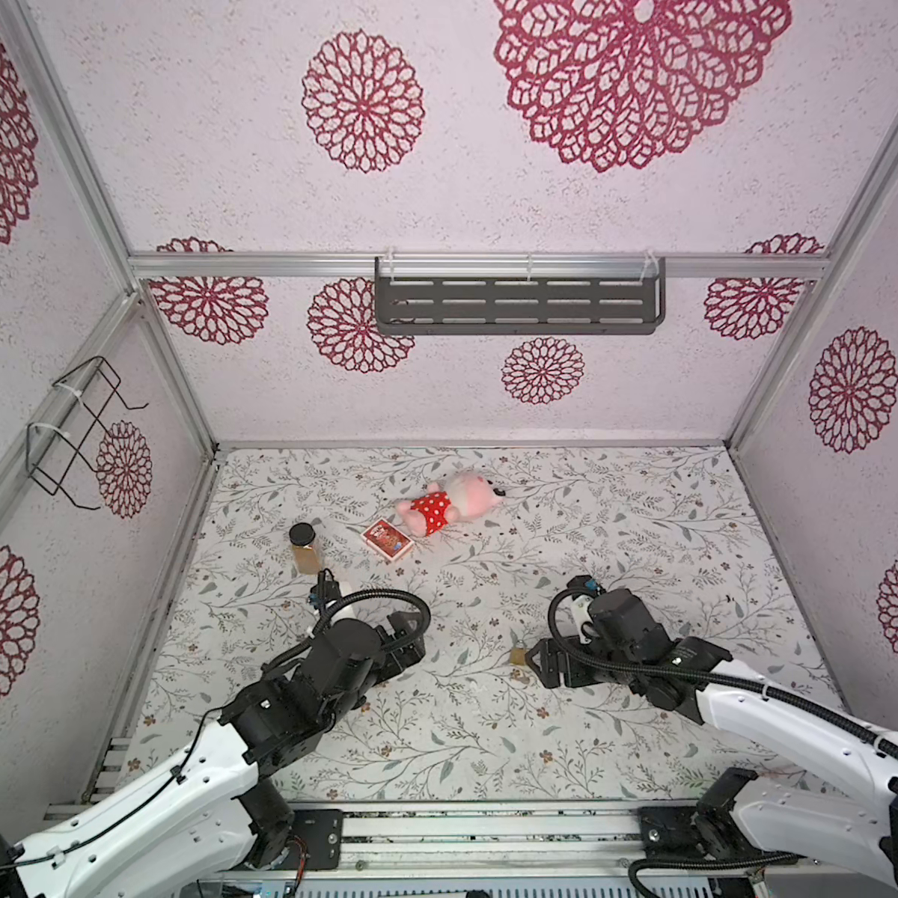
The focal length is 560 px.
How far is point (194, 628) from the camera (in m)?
0.96
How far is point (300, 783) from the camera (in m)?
0.80
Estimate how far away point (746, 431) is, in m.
1.23
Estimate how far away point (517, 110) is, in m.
0.79
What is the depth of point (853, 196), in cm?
87.2
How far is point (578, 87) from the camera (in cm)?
76.9
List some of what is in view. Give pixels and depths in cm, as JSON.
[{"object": "red playing card box", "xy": [386, 538], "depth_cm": 105.5}, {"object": "brown spice jar black lid", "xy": [307, 557], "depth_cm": 98.0}]
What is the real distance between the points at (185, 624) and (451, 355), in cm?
69.9
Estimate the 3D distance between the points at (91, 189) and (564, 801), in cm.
113.6
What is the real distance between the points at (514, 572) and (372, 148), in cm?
72.7
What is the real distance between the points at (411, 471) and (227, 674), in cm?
52.4
